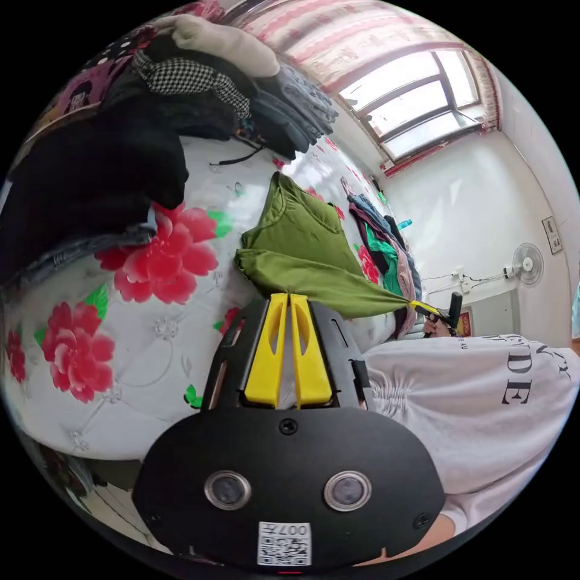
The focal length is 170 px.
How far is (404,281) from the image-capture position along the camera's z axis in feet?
2.432

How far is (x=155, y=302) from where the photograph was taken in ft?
0.617

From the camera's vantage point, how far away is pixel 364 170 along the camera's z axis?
1.818 metres

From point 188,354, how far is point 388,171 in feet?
9.276

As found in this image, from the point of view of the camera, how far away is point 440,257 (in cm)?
162.2

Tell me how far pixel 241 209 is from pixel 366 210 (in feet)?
2.415

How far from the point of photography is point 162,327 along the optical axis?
0.186 meters

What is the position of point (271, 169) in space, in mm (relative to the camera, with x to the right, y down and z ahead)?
(-64, -396, 450)

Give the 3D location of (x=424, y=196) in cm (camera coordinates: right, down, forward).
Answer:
(176.4, -130.5, 161.8)

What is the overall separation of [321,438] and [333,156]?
5.064ft

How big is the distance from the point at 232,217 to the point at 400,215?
8.217 feet

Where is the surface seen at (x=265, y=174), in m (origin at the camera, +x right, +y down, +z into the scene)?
(-0.077, -0.348, 0.419)

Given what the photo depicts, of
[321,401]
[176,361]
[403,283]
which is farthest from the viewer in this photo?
[403,283]

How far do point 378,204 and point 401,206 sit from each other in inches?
28.06

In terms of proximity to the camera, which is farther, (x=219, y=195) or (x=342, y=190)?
(x=342, y=190)

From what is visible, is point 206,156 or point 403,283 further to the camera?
point 403,283

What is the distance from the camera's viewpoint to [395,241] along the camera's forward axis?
0.792 m

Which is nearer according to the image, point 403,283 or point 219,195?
point 219,195

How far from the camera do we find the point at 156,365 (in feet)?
0.544

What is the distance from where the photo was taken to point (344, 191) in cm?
84.7

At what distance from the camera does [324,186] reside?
0.669 metres

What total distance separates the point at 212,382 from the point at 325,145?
157.2 centimetres

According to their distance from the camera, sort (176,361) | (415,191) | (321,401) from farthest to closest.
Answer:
(415,191)
(176,361)
(321,401)
